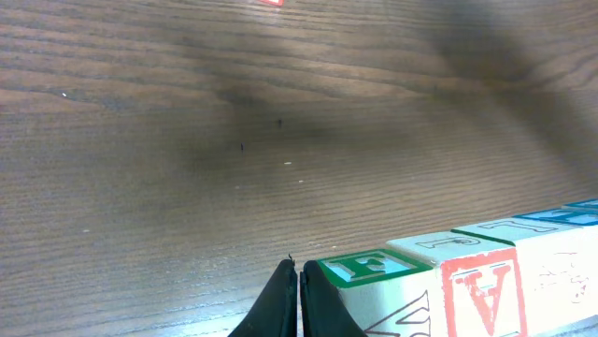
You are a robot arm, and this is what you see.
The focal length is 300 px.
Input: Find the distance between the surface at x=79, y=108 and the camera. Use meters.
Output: 0.207
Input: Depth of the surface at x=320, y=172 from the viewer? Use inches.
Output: 9.8
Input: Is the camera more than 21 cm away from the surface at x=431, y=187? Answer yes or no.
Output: yes
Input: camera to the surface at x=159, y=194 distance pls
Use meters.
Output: 0.210
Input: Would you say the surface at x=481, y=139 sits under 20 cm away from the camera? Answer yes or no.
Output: no
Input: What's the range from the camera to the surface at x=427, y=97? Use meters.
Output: 0.298
